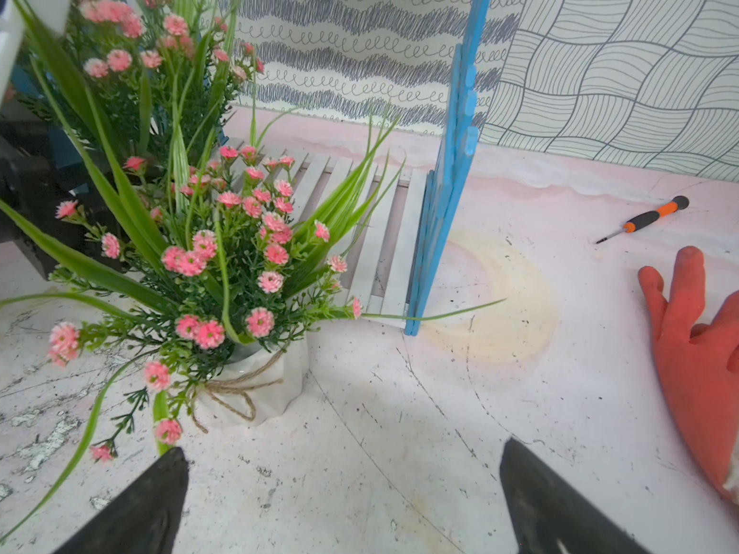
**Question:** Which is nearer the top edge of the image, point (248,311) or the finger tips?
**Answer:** point (248,311)

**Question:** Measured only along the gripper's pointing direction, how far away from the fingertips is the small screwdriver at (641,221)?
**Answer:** 28.9 centimetres

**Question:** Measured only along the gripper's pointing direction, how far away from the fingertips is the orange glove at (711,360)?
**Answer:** 13.0 centimetres

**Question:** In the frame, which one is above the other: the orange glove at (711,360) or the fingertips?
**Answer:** the orange glove at (711,360)

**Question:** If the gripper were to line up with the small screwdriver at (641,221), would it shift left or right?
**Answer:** right

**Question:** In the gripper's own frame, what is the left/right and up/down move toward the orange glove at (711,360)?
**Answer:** 27.8 centimetres to the right and 7.0 centimetres down

